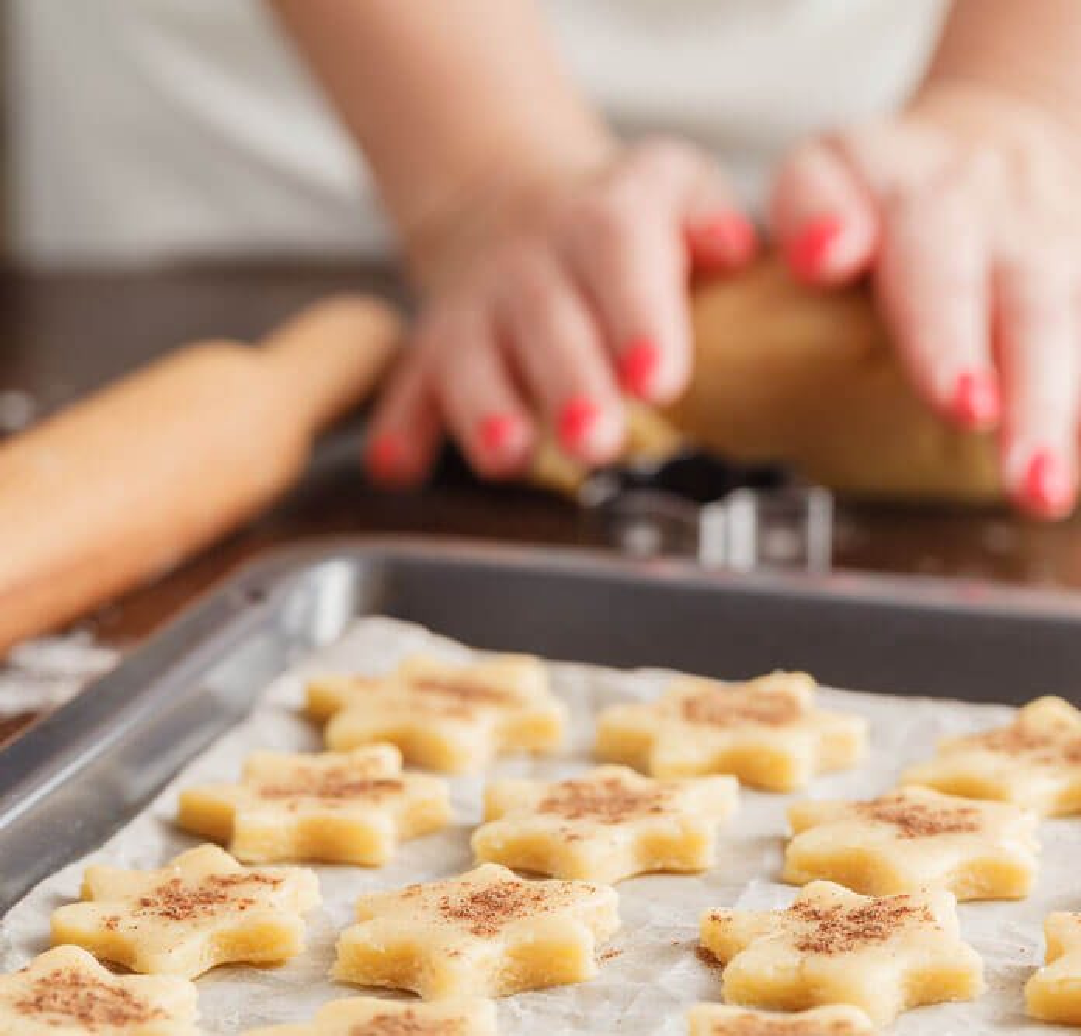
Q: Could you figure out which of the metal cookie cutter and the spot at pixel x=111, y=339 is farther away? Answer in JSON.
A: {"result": "spot at pixel x=111, y=339"}
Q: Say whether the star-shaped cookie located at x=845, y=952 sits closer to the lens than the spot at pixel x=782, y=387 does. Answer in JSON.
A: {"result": true}
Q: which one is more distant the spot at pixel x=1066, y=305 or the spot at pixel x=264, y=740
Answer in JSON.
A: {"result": "spot at pixel x=1066, y=305"}
